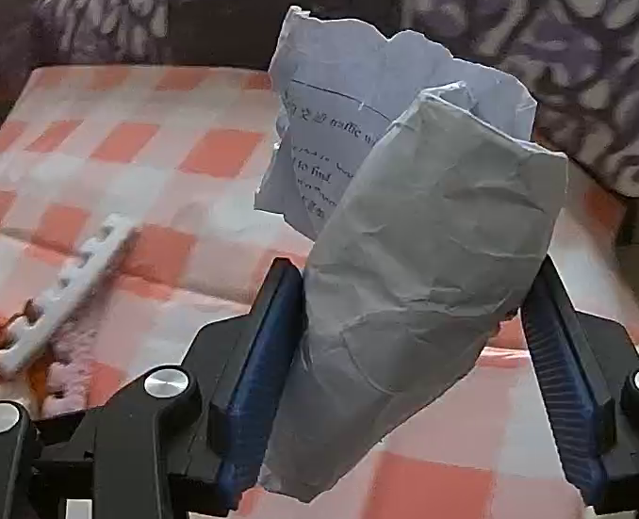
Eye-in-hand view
What's the camera depth reading for point (331, 5)?
Options: 47 centimetres | 226 centimetres | 22 centimetres | 103 centimetres
Answer: 47 centimetres
Point (236, 296) and point (287, 437): which is further from the camera?
Options: point (236, 296) | point (287, 437)
Answer: point (236, 296)
Point (204, 202) and point (549, 311): which is further from the camera?
Options: point (549, 311) | point (204, 202)
Answer: point (204, 202)
Q: distance between point (549, 311) and point (626, 161)?
Options: 20 centimetres | 36 centimetres | 6 centimetres | 11 centimetres
Answer: 36 centimetres
Need depth of point (551, 51) from the camera.
Options: 40 centimetres | 72 centimetres
Answer: 40 centimetres
